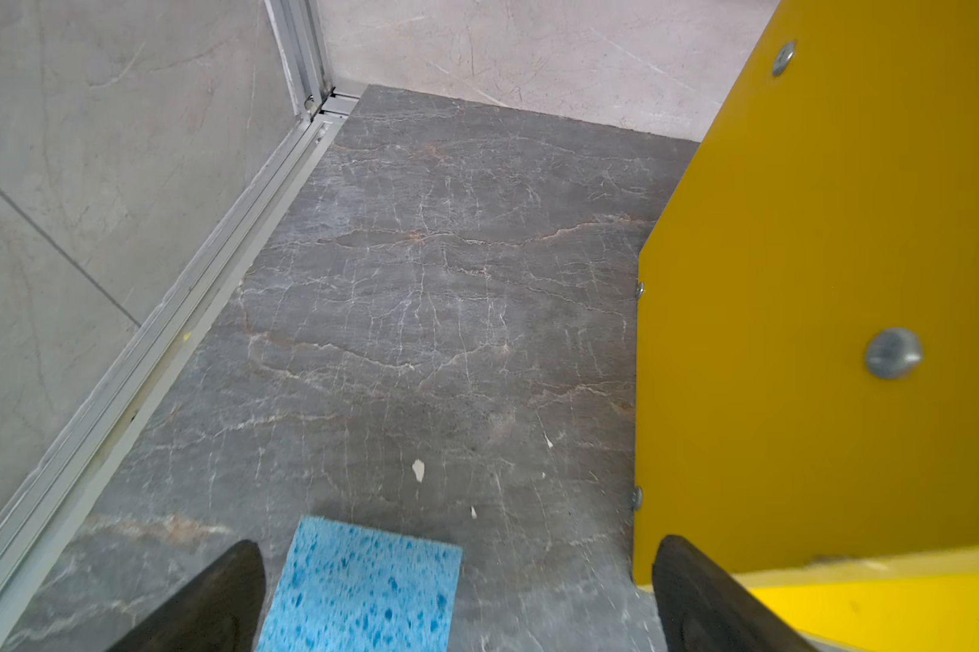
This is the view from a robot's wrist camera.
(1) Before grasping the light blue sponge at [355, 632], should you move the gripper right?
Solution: No.
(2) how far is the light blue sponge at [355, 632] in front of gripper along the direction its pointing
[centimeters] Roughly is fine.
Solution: 3 centimeters.
